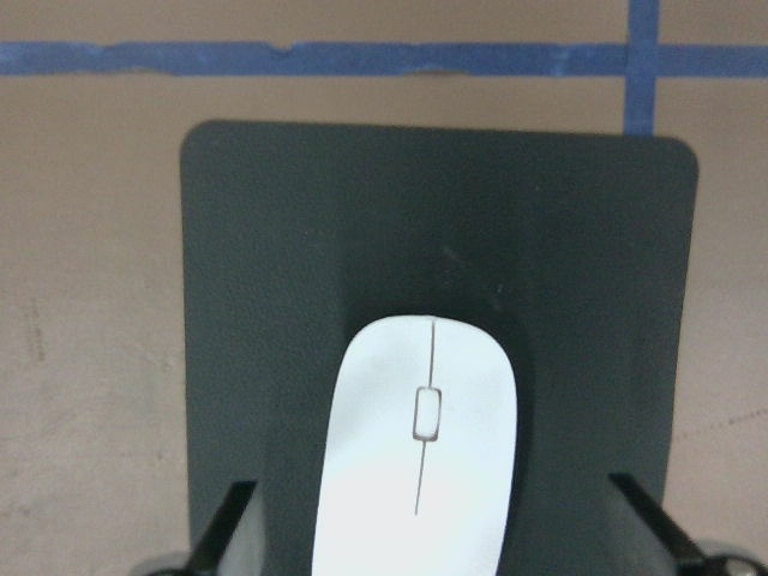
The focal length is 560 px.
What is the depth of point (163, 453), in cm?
18.5
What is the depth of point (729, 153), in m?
0.18
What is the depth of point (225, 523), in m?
0.12
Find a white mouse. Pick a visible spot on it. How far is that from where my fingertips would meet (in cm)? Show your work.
Where the fingertips would meet: pixel (427, 488), depth: about 16.0 cm
White mouse: pixel (417, 485), depth: about 16.6 cm
Forward = object depth - fingertip depth = 16.6 - 16.0 = 0.6 cm
Right of the fingertips: about -0.3 cm
Down from the fingertips: about 0.1 cm
Distance = sqrt(forward^2 + right^2 + down^2) = sqrt(0.6^2 + (-0.3)^2 + 0.1^2) = 0.7 cm
